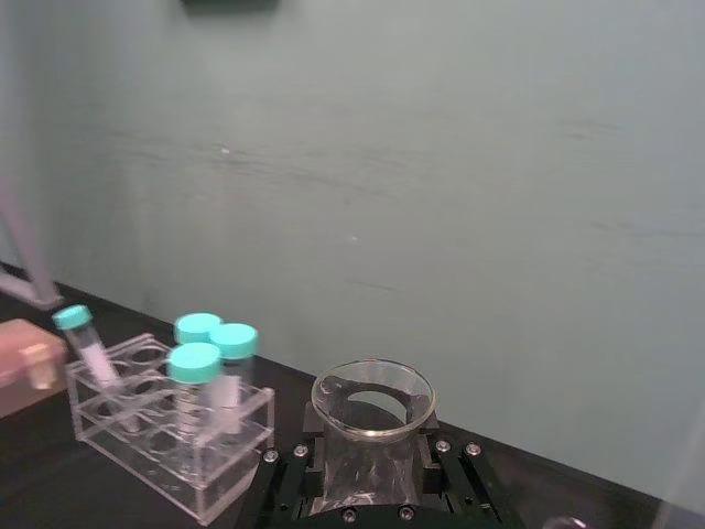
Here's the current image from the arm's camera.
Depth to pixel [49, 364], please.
The distance between the lens and pixel [49, 364] is 41.6 centimeters.
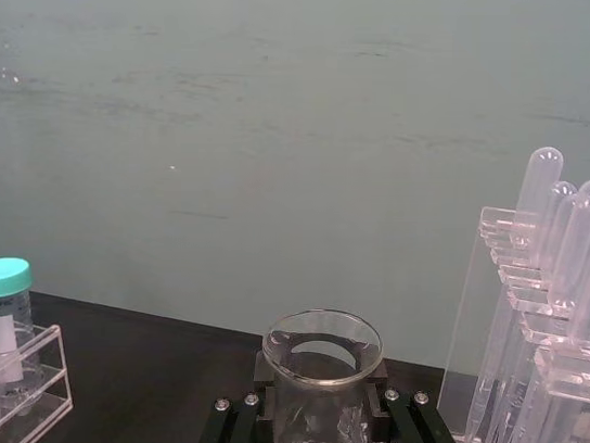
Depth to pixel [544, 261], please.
The distance between the lens and pixel [544, 261] is 19.0 centimeters.
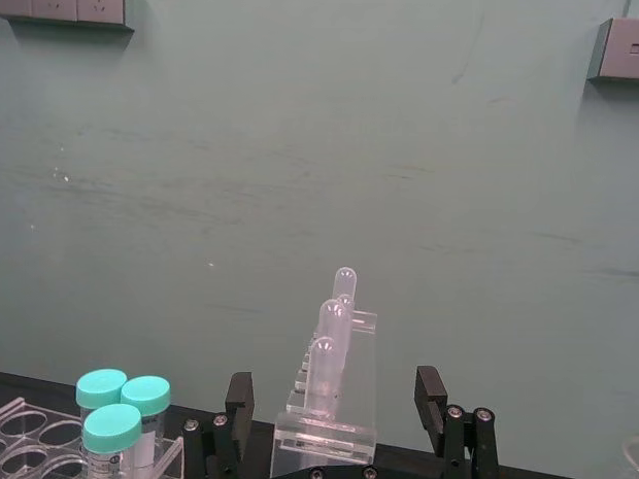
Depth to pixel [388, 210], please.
The distance between the lens and pixel [388, 210] is 74.5 centimeters.
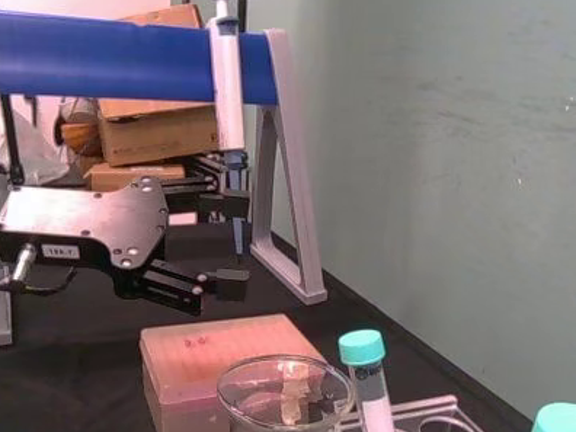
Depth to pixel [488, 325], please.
The distance between the lens and pixel [488, 325] is 95.9 centimeters.
